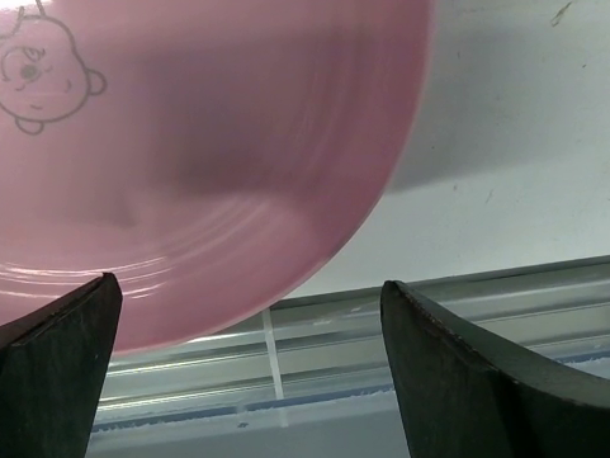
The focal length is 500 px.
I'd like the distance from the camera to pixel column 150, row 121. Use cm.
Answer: I'd say 14.0 cm.
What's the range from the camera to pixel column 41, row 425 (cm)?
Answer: Looks like 9.6 cm.
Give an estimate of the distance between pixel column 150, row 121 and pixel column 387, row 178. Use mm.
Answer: Just about 70 mm.
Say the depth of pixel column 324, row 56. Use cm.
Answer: 13.3 cm from the camera.
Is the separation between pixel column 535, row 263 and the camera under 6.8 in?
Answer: no
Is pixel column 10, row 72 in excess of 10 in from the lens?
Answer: no
